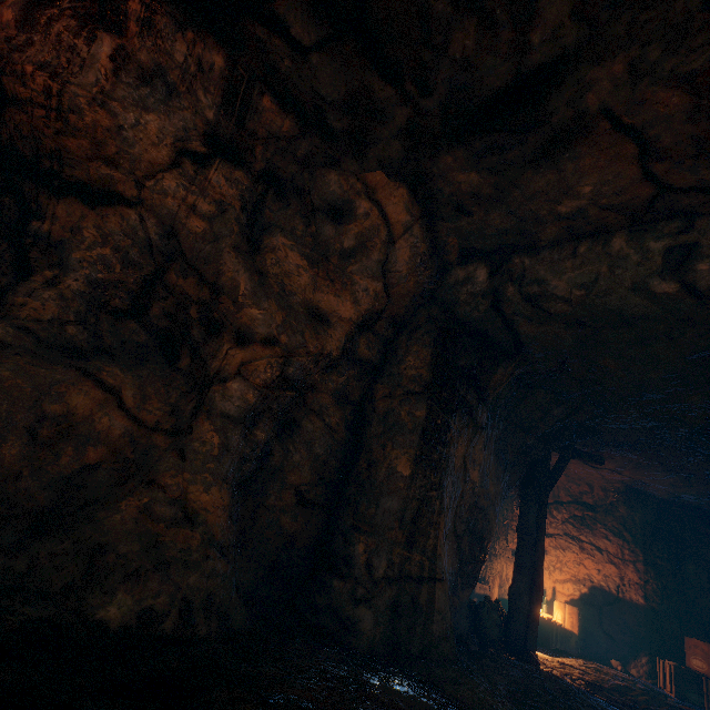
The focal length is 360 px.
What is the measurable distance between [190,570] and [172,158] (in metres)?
3.94

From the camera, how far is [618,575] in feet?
32.7

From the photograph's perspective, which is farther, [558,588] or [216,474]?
[558,588]

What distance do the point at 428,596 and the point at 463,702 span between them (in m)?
1.00

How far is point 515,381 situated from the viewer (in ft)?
22.4

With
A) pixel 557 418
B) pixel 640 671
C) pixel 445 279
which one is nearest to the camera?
pixel 445 279

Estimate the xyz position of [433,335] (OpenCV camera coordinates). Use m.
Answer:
(1.21, -0.30, 5.48)

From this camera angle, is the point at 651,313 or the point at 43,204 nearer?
the point at 43,204

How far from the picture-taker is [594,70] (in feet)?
10.2

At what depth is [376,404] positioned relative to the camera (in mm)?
5309

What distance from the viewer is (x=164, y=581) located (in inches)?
105

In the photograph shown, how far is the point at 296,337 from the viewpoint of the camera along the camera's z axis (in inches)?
172

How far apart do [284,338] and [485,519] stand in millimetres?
5090

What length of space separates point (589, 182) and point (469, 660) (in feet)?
20.7

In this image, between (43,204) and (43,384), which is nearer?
(43,384)

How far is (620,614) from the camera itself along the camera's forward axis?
9547mm

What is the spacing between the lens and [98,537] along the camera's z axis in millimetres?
2695

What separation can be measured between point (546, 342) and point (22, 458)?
6395mm

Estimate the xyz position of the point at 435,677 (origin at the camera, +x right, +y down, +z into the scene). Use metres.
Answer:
(0.81, 3.25, 3.58)

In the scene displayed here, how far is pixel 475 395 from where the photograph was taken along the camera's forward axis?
5.91 metres

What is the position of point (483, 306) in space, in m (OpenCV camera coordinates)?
(1.93, -0.73, 5.36)

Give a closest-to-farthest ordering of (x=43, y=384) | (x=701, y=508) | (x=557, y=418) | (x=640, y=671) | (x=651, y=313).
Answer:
(x=43, y=384), (x=651, y=313), (x=557, y=418), (x=640, y=671), (x=701, y=508)

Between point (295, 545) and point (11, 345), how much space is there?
145 inches
